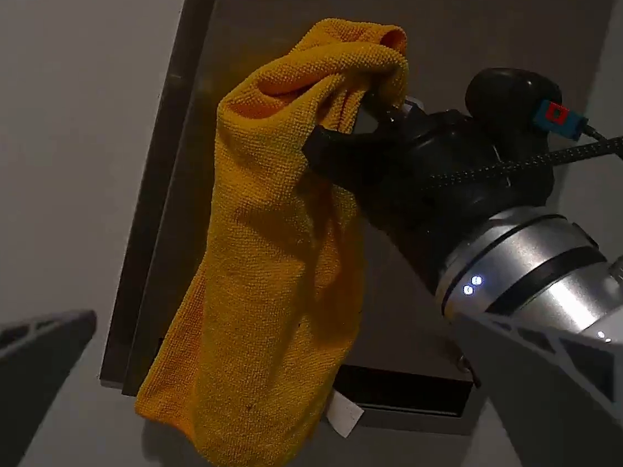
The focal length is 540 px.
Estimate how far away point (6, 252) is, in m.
0.400
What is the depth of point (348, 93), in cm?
31.6
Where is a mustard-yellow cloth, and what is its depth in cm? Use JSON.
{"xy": [261, 332], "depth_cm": 31.6}
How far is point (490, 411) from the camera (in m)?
0.513
